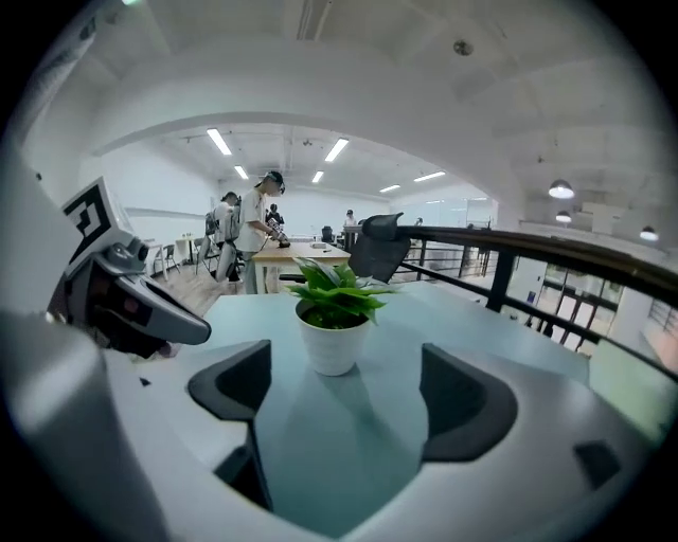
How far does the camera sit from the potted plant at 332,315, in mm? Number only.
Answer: 210
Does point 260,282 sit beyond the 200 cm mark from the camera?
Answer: no
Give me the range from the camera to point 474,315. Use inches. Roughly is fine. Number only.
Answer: 15
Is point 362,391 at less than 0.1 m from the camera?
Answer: no
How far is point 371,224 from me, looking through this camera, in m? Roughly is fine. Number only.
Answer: 1.02
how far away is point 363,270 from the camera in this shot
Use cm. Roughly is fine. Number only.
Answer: 95
